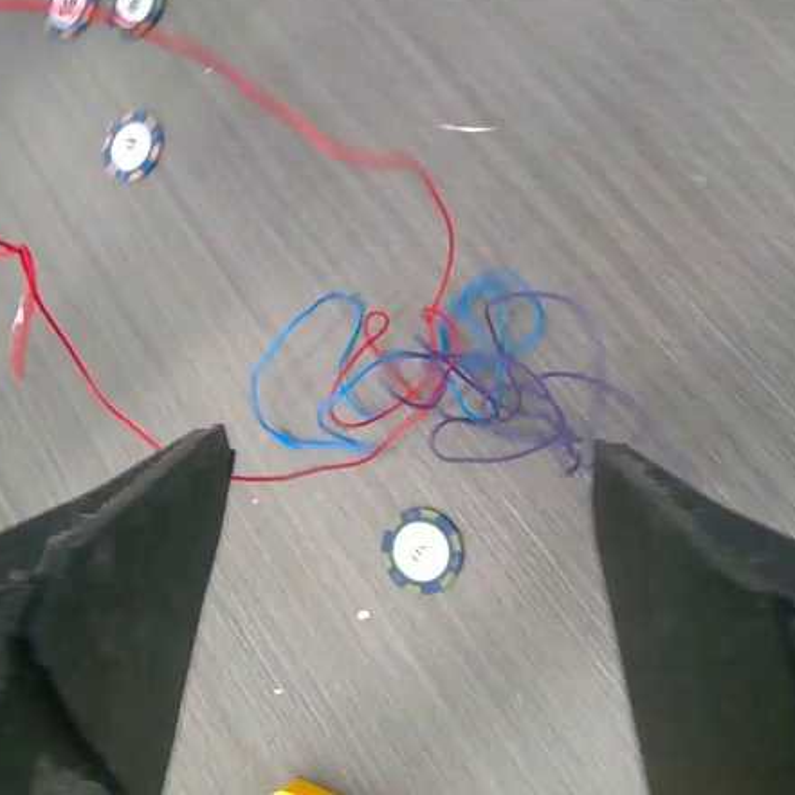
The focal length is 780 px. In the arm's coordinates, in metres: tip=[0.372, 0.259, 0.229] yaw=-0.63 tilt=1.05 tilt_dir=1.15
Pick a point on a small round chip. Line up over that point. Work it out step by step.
Small round chip: pixel (139, 0)
Spot straight below the gripper: (573, 464)
Error right in the picture ≈ -0.248 m
Error up in the picture ≈ 0.270 m
Picture right, in the arm's axes = (cos(yaw), sin(yaw)) = (cos(-0.63), sin(-0.63)) = (0.808, -0.589)
Picture up, in the arm's axes = (-sin(yaw), cos(yaw)) = (0.589, 0.808)
Move = error right · picture right + error up · picture up = -0.248 · (0.808, -0.589) + 0.270 · (0.589, 0.808) = (-0.041, 0.364) m
Target = tip + move = (0.372, 0.259) + (-0.041, 0.364) = (0.331, 0.623) m
Length of the move = √((-0.041)² + 0.364²) = 0.366 m
Lined up to begin with (within 0.02 m)? 0.366 ≥ 0.02, so no
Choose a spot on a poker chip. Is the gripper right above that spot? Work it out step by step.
Poker chip: pixel (420, 543)
Spot straight below the gripper: (573, 464)
Error right in the picture ≈ -0.072 m
Error up in the picture ≈ -0.037 m
Picture right, in the arm's axes = (cos(yaw), sin(yaw)) = (cos(-0.63), sin(-0.63)) = (0.808, -0.589)
Picture up, in the arm's axes = (-sin(yaw), cos(yaw)) = (0.589, 0.808)
Move = error right · picture right + error up · picture up = -0.072 · (0.808, -0.589) + (-0.037) · (0.589, 0.808) = (-0.080, 0.013) m
Target = tip + move = (0.372, 0.259) + (-0.080, 0.013) = (0.292, 0.272) m
Length of the move = √((-0.080)² + 0.013²) = 0.081 m
Lined up (within 0.02 m)? 0.081 ≥ 0.02, so no
